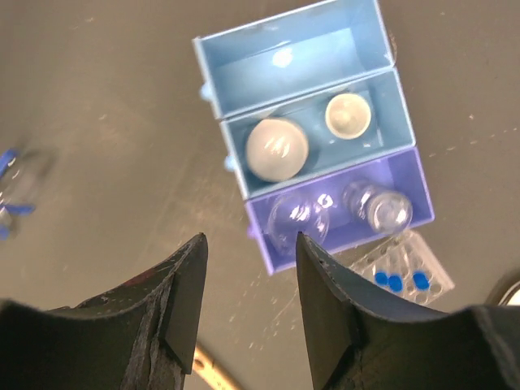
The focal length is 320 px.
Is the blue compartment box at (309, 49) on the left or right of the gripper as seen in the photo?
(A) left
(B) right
(B)
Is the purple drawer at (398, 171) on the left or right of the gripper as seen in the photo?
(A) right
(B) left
(A)
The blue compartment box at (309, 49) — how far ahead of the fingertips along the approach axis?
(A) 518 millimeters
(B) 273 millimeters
(B)
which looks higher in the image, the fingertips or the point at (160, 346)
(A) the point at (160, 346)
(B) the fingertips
(B)
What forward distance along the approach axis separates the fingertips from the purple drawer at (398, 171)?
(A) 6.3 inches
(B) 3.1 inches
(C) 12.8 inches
(A)
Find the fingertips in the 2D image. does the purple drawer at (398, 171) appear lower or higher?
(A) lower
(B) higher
(B)
